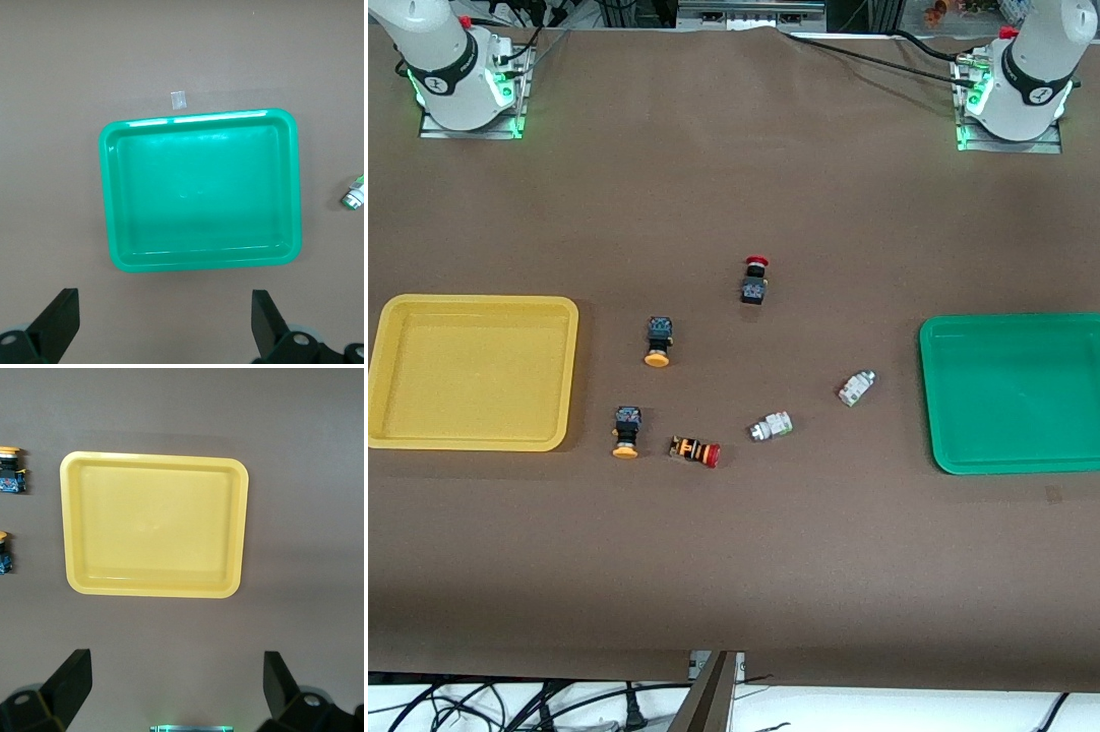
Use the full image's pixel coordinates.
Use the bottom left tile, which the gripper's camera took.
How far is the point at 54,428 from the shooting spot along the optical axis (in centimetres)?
54.0

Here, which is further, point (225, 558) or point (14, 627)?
point (14, 627)

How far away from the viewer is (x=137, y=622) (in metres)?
0.624

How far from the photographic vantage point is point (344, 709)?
660 millimetres

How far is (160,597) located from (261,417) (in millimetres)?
397

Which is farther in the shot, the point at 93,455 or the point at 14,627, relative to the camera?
the point at 14,627

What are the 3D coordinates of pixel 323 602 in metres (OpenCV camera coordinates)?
(0.299, 0.111, 0.600)

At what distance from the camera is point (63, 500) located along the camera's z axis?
0.541 metres

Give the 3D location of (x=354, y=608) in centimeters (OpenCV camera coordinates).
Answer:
(36.8, 12.6, 60.0)

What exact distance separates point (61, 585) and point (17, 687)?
10.59 inches

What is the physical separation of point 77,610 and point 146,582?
6.26 inches

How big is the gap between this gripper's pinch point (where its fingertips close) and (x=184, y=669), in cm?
52.4

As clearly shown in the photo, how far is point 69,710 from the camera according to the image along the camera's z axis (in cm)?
12.8

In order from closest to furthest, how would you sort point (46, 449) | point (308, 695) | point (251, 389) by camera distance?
1. point (308, 695)
2. point (251, 389)
3. point (46, 449)

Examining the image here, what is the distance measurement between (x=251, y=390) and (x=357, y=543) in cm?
36.0

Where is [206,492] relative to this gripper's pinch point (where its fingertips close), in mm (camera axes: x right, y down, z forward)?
(47, -169, 392)

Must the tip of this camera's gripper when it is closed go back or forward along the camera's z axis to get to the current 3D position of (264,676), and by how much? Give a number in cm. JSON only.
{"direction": "back", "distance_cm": 2.0}

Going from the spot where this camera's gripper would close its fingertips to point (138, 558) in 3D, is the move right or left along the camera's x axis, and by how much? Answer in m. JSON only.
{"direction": "left", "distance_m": 0.086}

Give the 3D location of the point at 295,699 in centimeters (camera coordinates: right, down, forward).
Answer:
(4.2, 5.5, 10.5)

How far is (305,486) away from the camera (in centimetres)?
54.6

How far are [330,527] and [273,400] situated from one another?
262mm

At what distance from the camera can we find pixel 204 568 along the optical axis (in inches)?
23.30

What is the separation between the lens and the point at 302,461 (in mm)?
536

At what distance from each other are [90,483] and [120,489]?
2.19 inches

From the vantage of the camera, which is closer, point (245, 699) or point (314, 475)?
point (314, 475)

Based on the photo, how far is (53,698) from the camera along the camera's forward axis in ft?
0.381

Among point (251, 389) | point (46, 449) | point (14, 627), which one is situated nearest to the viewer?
point (251, 389)
